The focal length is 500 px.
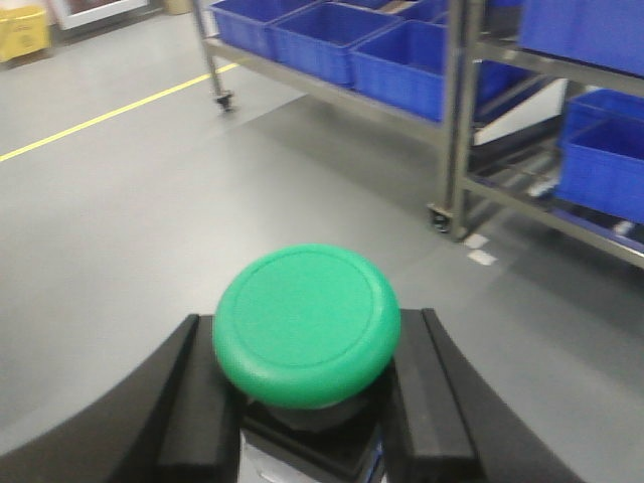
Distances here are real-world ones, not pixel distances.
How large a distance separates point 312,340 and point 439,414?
0.03 m

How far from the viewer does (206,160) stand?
88.78 inches

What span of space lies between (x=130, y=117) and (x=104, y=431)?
9.347 feet

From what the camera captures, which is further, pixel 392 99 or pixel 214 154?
pixel 214 154

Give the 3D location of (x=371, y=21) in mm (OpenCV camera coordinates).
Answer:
(243, -766, 1921)

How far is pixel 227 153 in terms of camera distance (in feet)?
7.49

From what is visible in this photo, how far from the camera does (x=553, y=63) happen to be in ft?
3.59

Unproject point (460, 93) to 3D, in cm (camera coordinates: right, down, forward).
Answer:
(40.6, -34.1, 133.5)

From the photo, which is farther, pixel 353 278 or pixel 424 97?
pixel 424 97

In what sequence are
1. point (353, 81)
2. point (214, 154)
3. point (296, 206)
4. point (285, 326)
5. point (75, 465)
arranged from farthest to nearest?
point (214, 154) → point (296, 206) → point (353, 81) → point (285, 326) → point (75, 465)

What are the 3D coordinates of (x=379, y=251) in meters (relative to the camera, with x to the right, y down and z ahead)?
(0.238, 0.104, 1.661)

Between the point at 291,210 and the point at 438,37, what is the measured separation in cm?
80.5

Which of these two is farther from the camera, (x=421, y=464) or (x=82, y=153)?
(x=82, y=153)

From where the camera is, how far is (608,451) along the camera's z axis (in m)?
1.09

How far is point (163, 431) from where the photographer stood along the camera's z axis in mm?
84

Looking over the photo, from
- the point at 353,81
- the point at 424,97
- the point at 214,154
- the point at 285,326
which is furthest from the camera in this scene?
the point at 214,154

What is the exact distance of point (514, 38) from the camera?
118.5 centimetres

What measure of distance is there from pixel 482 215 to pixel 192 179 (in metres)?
1.19

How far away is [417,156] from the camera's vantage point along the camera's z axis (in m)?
2.07

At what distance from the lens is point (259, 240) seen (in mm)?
1775

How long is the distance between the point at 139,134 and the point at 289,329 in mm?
2622

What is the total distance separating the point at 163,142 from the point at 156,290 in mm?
1029

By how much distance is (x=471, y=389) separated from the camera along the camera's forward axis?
0.288 ft
